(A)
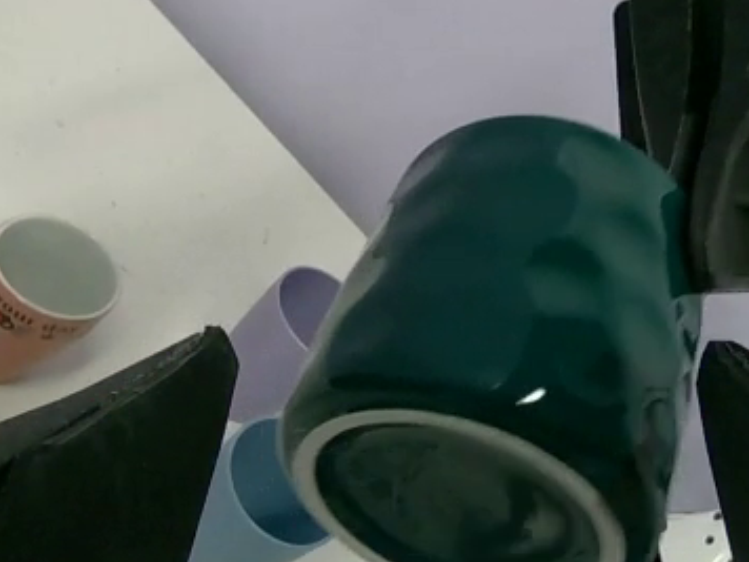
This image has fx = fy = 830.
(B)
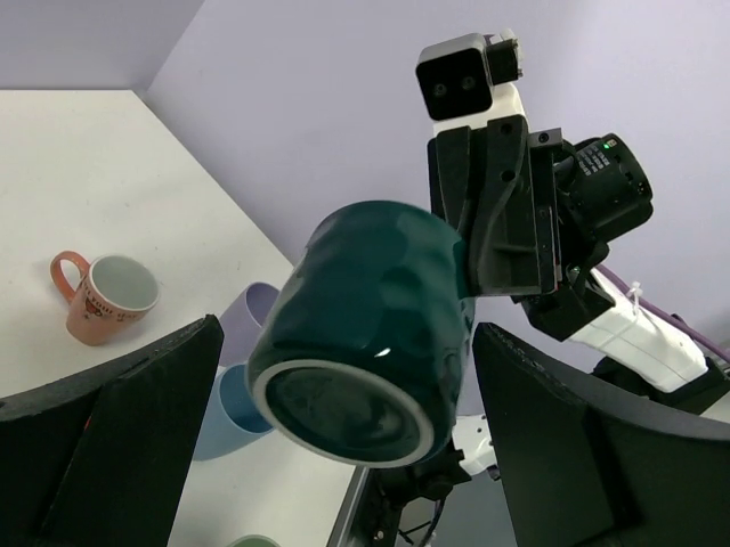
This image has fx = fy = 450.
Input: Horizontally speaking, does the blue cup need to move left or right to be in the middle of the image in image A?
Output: right
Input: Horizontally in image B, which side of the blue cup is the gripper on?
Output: right
